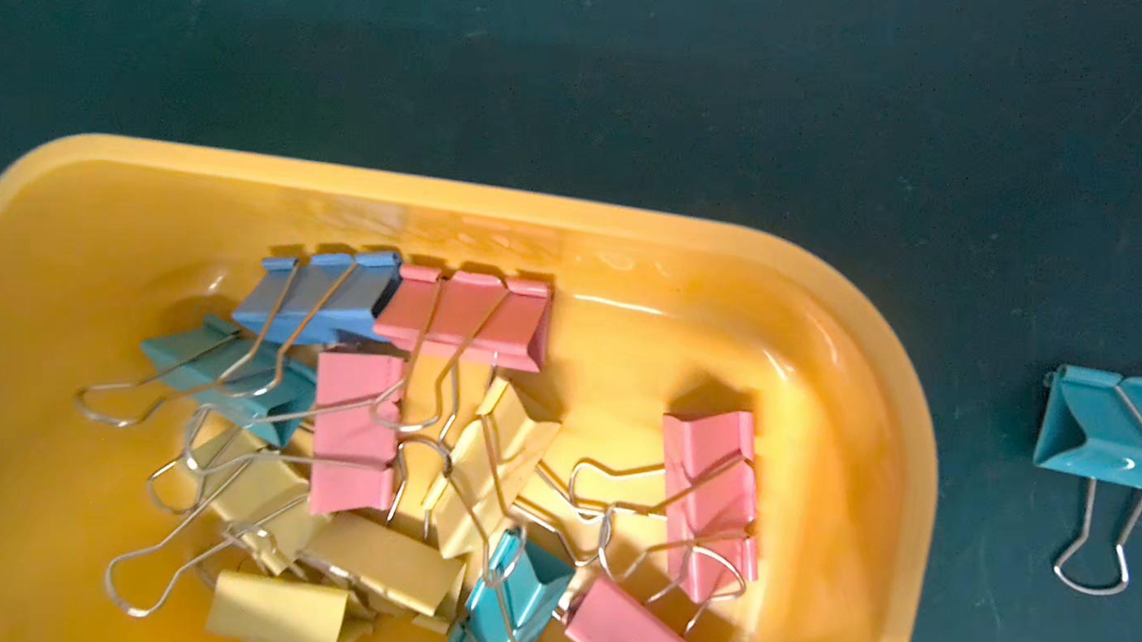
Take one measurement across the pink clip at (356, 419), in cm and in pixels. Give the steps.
Physical size ~ 5.0 cm
Edge pixels: (350, 510), (361, 353)
Apparent size = sqrt((361 - 350)**2 + (510 - 353)**2) = 157 px
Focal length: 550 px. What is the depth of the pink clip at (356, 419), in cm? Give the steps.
Depth = focal length * physical size / apparent size = 550 * 5.0 / 157 = 17.5 cm
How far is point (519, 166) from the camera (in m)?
0.184
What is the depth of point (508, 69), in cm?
18.1
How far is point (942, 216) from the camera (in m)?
0.163
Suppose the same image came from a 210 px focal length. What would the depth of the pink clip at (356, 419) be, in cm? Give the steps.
Depth = focal length * physical size / apparent size = 210 * 5.0 / 157 = 6.7 cm
